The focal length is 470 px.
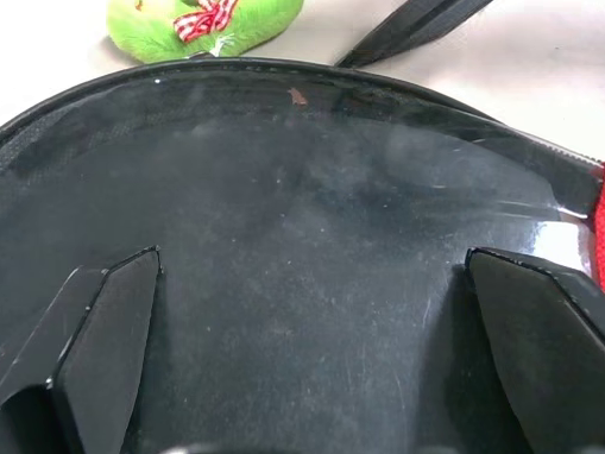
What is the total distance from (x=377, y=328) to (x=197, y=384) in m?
0.039

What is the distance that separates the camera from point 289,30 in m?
0.202

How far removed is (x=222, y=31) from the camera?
0.578ft

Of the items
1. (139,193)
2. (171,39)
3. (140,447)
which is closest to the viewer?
(140,447)

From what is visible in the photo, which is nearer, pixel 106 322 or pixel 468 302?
pixel 106 322

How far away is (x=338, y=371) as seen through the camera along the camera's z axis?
0.314 ft

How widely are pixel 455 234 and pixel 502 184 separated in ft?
0.072

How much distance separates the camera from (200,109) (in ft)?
0.450

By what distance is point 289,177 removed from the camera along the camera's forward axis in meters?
0.126

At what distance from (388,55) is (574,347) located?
12.8 centimetres

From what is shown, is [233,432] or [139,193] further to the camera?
[139,193]

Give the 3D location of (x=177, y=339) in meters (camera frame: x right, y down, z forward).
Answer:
(-0.026, 0.024, 0.098)

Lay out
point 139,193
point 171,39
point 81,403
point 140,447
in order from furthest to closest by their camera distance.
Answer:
point 171,39
point 139,193
point 140,447
point 81,403

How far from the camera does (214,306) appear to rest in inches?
4.04

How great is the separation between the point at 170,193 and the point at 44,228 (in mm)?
32

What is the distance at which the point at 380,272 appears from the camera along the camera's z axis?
0.110m

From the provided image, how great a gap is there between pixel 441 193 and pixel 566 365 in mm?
61

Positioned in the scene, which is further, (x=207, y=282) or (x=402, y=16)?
(x=402, y=16)

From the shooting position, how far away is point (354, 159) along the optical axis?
130 millimetres

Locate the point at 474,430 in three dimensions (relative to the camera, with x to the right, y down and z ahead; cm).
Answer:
(3.2, 3.8, 8.8)

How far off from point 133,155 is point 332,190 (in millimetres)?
56

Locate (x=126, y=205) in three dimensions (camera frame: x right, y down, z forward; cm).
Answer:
(-4.5, -0.6, 11.9)

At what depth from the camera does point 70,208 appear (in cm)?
11.8
